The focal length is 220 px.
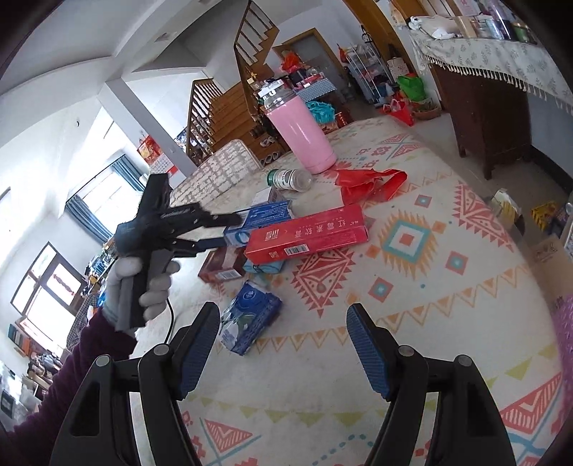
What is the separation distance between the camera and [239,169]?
2.386 feet

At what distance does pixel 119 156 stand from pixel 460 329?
763.6 centimetres

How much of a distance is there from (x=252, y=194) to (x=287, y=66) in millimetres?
2927

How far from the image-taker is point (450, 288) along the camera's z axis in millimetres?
131

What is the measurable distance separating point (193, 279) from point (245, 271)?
5.92 inches

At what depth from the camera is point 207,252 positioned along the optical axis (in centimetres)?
44.7

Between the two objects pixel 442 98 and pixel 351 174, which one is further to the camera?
pixel 442 98

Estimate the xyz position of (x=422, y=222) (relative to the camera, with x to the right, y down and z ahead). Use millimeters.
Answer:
(140, -25, 187)

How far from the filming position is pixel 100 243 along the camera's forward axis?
411.0 centimetres

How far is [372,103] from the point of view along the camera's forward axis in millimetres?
2892

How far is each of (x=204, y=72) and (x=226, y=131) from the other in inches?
97.52

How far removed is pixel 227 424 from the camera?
0.504ft

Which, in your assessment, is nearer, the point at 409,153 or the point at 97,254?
the point at 409,153

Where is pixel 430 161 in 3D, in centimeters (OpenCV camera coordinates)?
(20.1, -11.6, 23.2)

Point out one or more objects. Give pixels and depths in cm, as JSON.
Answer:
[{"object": "blue tissue pack", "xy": [248, 322], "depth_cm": 20.2}, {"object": "red bag", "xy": [369, 183], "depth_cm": 25.1}, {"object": "pink tumbler", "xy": [301, 132], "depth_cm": 33.6}, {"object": "long red carton", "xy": [307, 233], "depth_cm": 22.6}, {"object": "plastic bottle", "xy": [290, 179], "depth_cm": 35.7}]

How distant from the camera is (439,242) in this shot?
16.1cm

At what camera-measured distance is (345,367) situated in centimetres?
14.3

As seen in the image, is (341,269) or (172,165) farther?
(172,165)
